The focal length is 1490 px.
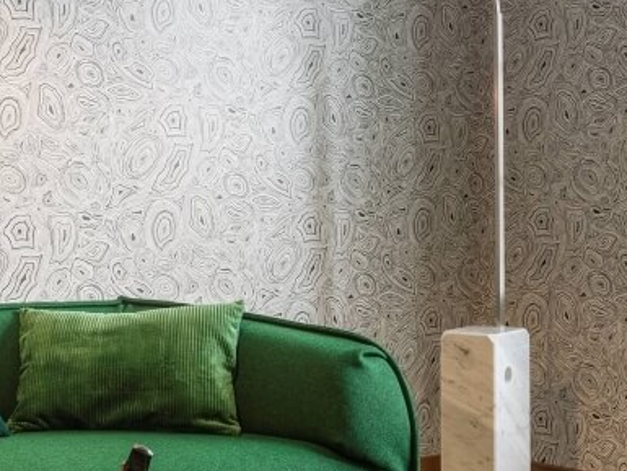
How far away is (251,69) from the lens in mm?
4946

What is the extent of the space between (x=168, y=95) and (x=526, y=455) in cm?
167

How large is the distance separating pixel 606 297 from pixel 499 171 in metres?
0.61

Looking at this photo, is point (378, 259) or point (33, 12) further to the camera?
point (378, 259)

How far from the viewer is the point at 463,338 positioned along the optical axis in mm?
4902

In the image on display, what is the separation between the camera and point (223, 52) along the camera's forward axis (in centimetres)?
488

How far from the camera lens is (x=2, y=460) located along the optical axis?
338 centimetres

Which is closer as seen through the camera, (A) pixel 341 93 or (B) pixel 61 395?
(B) pixel 61 395

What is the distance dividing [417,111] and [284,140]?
1.96 ft

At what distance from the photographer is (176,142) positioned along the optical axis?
476 centimetres

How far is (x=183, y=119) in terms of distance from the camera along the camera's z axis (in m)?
4.78

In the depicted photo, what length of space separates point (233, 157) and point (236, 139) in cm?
6

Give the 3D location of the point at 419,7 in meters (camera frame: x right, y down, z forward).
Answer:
(0.37, -0.82, 5.39)

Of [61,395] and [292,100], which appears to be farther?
[292,100]

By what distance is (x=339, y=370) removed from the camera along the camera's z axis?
12.4 ft

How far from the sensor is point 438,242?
5454mm

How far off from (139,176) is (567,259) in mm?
1608

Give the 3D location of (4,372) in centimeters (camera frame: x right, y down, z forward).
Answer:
(-85, 37, 402)

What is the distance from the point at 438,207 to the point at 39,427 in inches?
79.6

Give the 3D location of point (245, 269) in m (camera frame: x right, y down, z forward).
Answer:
(-0.23, 0.11, 4.95)

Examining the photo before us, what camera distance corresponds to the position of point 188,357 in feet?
13.0
